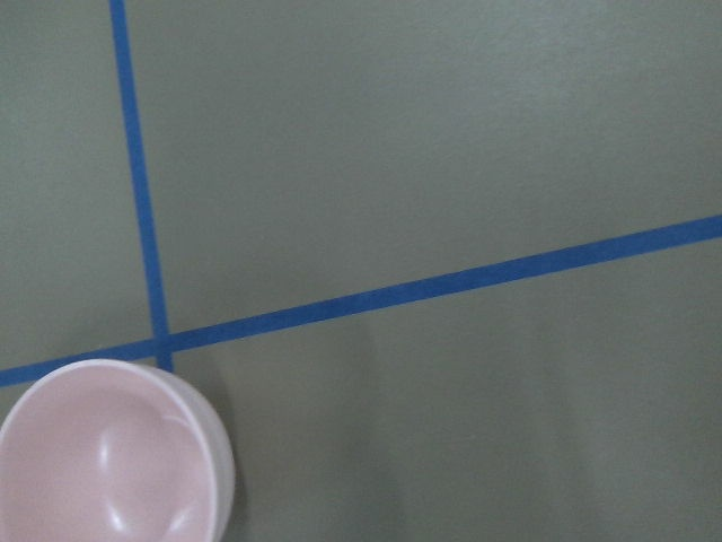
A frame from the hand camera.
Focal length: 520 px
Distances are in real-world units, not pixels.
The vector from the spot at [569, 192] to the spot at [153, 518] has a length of 272 mm.
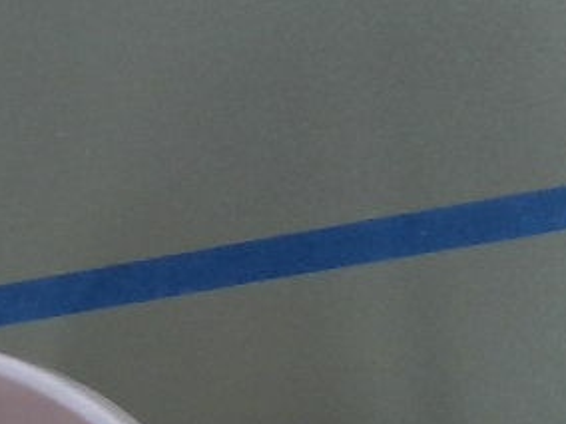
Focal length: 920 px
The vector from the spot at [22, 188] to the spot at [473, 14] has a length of 117 mm.
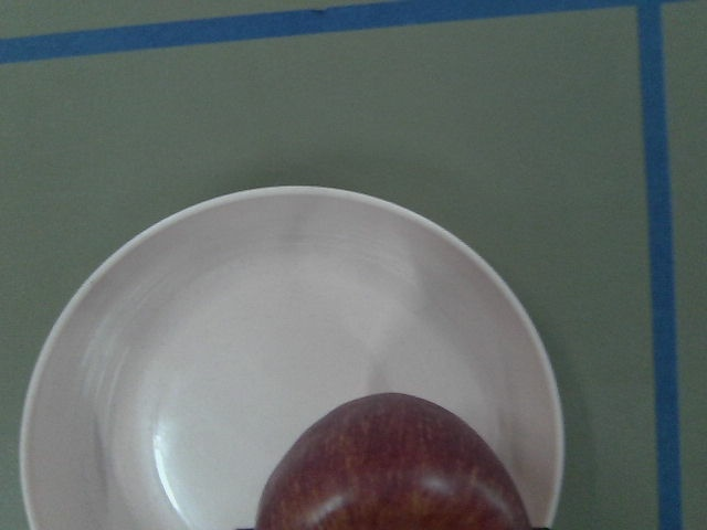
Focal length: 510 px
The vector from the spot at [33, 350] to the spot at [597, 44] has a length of 268 mm.
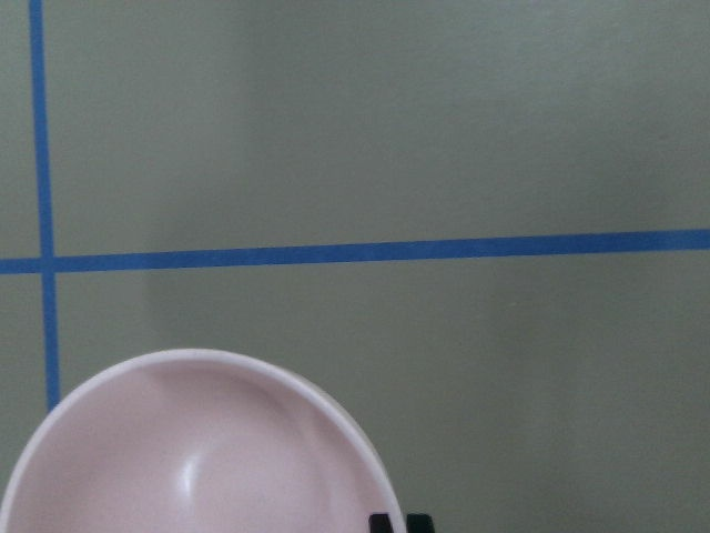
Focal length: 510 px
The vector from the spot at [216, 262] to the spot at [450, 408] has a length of 160 mm.
